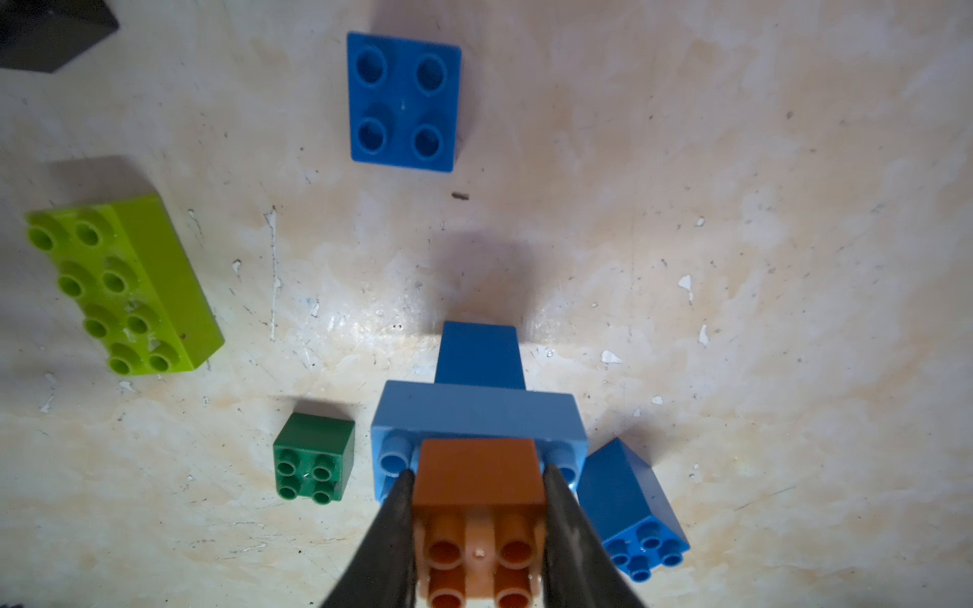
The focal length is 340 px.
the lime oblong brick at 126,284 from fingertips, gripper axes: left: 0.122 m; up: 0.037 m; forward: 0.043 m
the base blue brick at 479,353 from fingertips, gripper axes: right: 0.001 m; up: 0.007 m; forward: 0.048 m
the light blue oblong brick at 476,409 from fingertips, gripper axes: left: 0.000 m; up: 0.011 m; forward: 0.017 m
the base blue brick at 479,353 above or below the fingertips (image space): above
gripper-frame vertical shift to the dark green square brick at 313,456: down: 0.046 m
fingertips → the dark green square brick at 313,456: 0.100 m
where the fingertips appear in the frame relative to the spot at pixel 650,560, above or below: above
